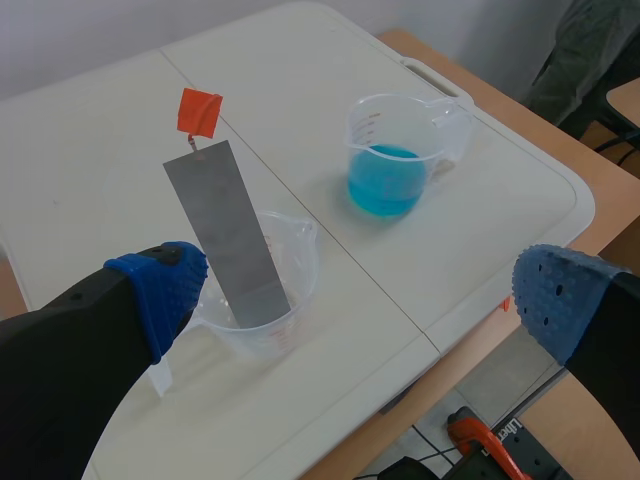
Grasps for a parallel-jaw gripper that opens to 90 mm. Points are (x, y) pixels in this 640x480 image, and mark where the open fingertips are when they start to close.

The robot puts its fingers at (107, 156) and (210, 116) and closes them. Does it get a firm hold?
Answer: No

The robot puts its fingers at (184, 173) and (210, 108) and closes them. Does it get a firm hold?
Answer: Yes

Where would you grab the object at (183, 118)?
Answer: [[161, 134], [253, 141]]

